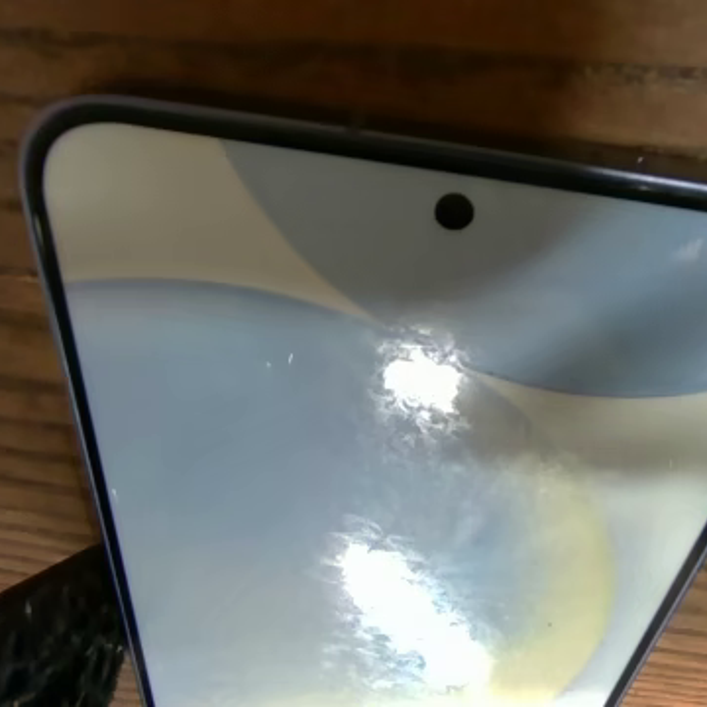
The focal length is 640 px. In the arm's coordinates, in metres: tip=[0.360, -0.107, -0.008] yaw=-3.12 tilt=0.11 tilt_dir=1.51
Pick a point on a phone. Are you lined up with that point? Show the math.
Phone: at (438, 356)
Going straight down, the gripper lands at: (441, 580)
Error right in the picture ≈ -0.001 m
Error up in the picture ≈ 0.042 m
Picture right, in the arm's axes = (cos(yaw), sin(yaw)) = (cos(-3.12), sin(-3.12)) = (-1.000, -0.022)
Picture up, in the arm's axes = (-sin(yaw), cos(yaw)) = (0.022, -1.000)
Move = error right * picture right + error up * picture up = -0.001 * (-1.000, -0.022) + 0.042 * (0.022, -1.000) = (0.002, -0.042) m
Target = tip + move = (0.360, -0.107) + (0.002, -0.042) = (0.362, -0.149) m
Length of the move = sqrt(0.002^2 + (-0.042)^2) = 0.042 m
Lined up (within 0.02 m)? 0.042 >= 0.02, so no
